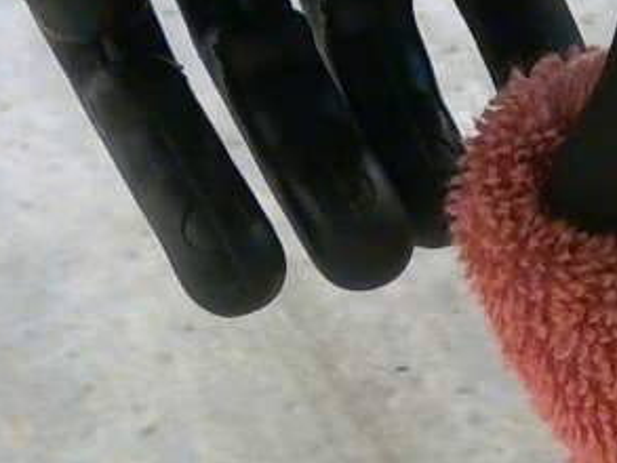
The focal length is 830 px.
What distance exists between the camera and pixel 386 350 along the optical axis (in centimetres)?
74.0

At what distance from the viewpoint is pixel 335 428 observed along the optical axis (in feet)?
2.336

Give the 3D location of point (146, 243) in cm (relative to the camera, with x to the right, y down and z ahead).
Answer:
(-13.8, 1.1, 75.8)

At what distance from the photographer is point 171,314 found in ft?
2.419

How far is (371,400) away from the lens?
0.723 metres

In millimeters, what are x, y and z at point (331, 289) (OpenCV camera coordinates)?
(22, 53, 758)

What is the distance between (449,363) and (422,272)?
0.293 feet

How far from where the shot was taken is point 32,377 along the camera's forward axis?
71.1 centimetres

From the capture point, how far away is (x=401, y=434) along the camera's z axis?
71.4 centimetres

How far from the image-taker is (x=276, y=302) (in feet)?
2.457

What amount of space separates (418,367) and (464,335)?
5.4 cm

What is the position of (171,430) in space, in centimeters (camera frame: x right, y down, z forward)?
(-11.1, 16.5, 70.3)

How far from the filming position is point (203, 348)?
729 millimetres

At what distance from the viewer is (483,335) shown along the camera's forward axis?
2.462 feet
